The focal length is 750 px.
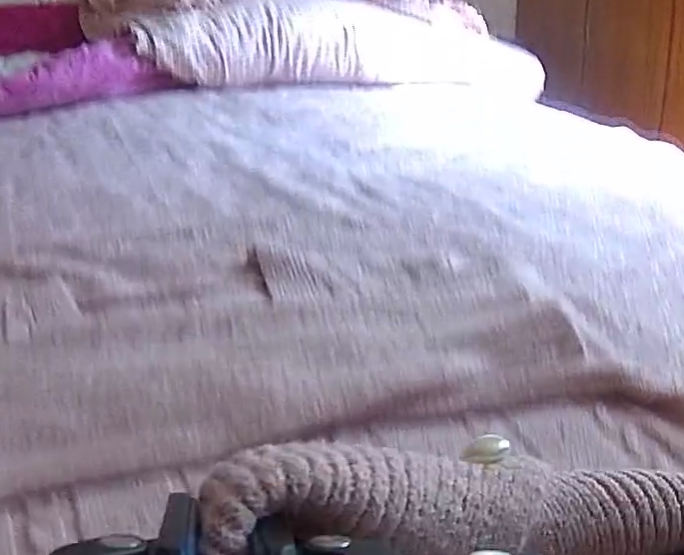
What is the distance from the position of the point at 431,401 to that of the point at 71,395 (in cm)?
18.8

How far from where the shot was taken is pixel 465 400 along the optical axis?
0.384m

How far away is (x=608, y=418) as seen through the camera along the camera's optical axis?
375 millimetres

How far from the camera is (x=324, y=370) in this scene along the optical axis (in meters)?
0.400

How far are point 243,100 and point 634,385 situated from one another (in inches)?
39.90

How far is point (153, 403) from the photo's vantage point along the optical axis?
0.360m

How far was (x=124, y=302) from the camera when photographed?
0.469 m

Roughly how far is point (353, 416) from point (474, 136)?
0.796 metres

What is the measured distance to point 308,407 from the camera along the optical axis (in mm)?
365

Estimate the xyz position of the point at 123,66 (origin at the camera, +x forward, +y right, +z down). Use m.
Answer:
(1.231, -0.373, -0.377)

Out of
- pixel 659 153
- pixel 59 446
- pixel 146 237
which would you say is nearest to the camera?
pixel 59 446

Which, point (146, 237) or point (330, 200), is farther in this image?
point (330, 200)

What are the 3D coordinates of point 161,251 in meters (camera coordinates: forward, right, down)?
(0.565, -0.140, -0.021)

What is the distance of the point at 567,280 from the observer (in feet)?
1.836

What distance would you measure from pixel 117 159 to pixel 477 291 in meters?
0.550

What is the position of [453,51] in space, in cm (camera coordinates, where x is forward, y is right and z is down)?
(153.9, 25.0, -48.4)

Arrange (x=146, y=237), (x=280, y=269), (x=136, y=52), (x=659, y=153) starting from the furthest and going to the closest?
(x=136, y=52) > (x=659, y=153) > (x=146, y=237) > (x=280, y=269)

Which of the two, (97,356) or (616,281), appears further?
(616,281)

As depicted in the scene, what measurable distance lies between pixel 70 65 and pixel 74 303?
87.2cm

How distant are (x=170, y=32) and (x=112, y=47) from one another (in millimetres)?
107

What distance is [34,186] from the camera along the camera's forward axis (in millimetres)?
762

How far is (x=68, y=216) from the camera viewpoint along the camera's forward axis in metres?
0.653

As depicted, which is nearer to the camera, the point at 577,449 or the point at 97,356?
the point at 577,449
